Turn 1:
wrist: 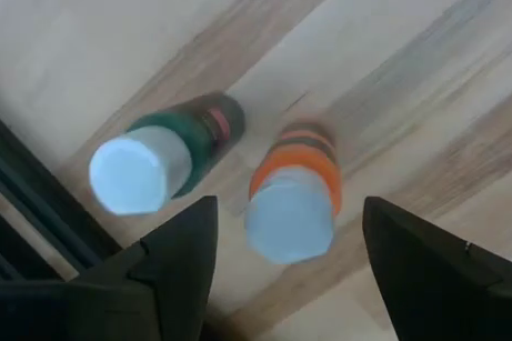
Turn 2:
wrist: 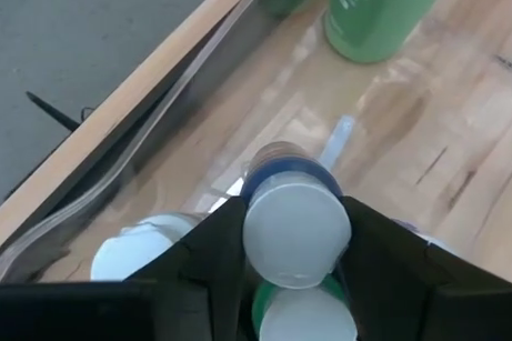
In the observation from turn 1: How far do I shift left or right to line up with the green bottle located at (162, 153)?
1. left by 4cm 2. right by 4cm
1
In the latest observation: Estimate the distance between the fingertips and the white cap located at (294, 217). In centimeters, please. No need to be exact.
2cm
